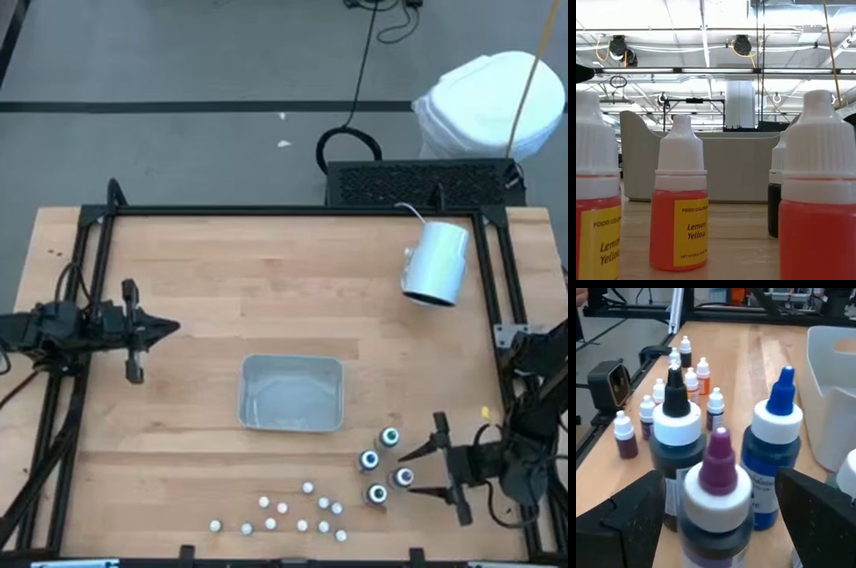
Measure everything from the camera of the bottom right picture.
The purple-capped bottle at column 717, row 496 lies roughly 0.01 metres from the fingertips.
